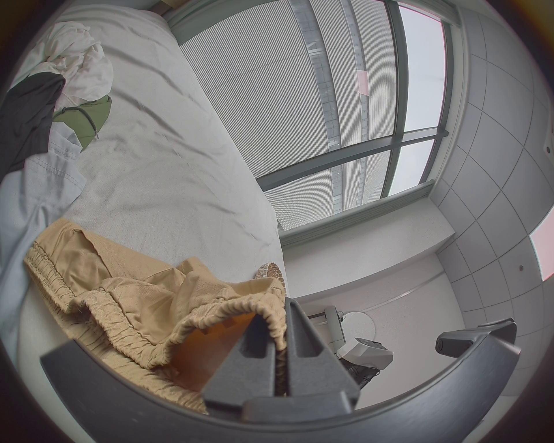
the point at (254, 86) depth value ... 2.8 ft
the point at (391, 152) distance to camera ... 4.6 ft
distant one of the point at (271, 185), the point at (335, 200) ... The point at (335, 200)
